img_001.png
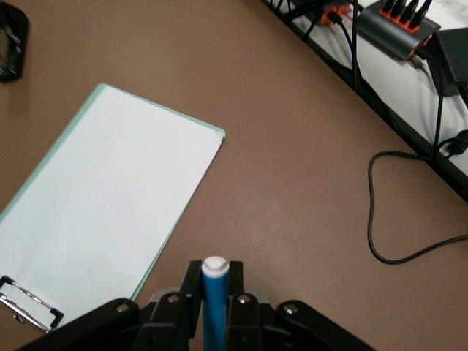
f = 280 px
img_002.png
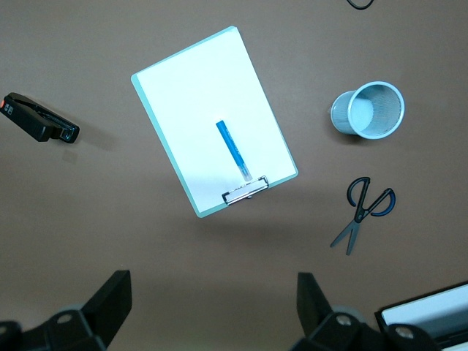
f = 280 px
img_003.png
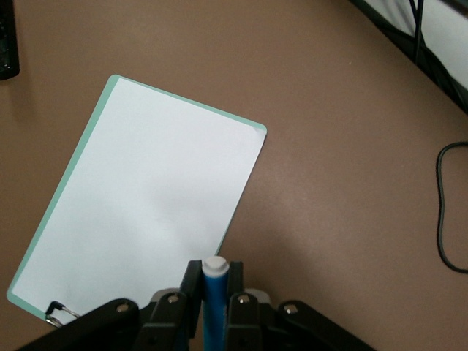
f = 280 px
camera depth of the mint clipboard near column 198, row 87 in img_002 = 540mm
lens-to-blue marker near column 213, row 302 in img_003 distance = 145mm
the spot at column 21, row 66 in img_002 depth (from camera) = 544mm
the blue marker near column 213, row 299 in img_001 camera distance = 143mm
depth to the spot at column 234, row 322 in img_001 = 97mm
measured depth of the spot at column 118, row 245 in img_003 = 331mm
